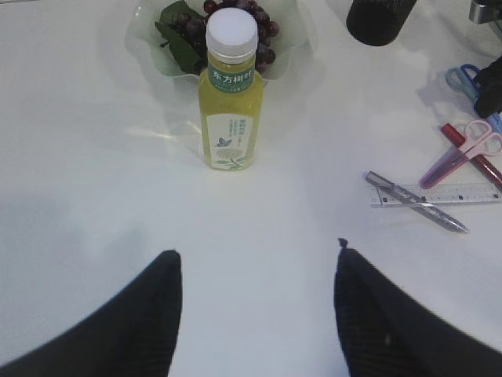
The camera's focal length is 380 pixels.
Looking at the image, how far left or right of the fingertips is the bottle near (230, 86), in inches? Relative to the jaws, the side-to-side position of the bottle near (230, 86) is 0.8 inches to the left.
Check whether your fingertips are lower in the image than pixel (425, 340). No.
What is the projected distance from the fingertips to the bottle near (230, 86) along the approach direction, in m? For the fingertips to be even with the bottle near (230, 86), the arm must advance 0.233 meters.
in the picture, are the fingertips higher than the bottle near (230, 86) No.
